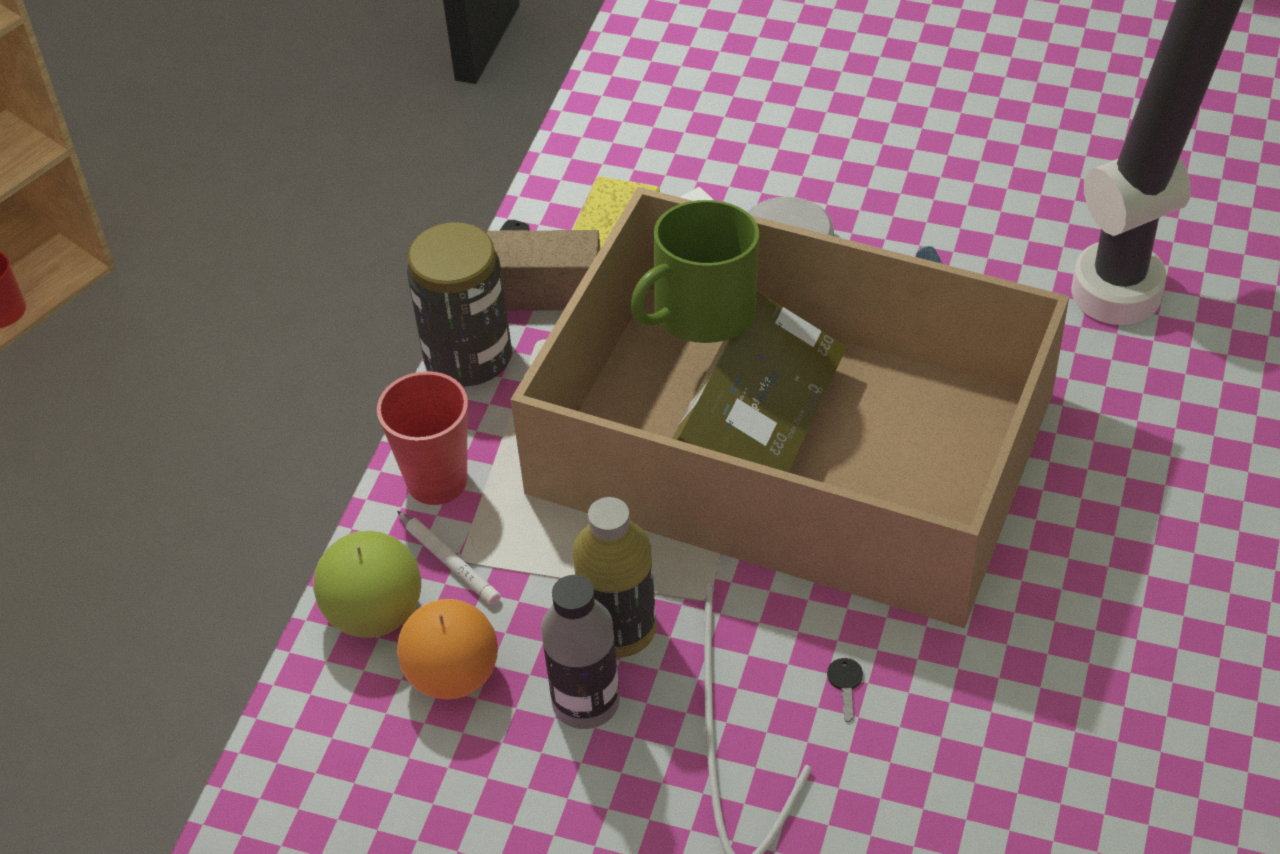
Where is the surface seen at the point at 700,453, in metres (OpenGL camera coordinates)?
(0.046, -0.020, -1.531)

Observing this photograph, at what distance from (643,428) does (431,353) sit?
195mm

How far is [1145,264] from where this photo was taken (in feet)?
5.679

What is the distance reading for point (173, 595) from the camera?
107.23 inches

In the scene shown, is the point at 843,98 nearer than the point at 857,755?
No

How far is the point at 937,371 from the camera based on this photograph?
172.9cm

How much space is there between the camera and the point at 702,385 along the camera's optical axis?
1.657 m

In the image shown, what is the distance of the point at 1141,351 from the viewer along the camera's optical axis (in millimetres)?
1740

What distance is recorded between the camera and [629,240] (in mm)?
1722

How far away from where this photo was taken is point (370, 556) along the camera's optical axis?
1.537 metres

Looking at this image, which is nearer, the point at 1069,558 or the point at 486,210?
the point at 1069,558

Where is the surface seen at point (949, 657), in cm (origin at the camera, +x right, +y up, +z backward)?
(23.9, -17.8, -154.5)

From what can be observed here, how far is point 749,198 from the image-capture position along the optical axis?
74.27 inches

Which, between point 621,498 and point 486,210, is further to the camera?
point 486,210

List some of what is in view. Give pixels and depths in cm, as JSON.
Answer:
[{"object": "key", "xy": [845, 681], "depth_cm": 153.2}]

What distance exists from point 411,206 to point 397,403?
161.0 centimetres

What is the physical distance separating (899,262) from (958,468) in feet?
0.584

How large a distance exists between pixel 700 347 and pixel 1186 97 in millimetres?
464
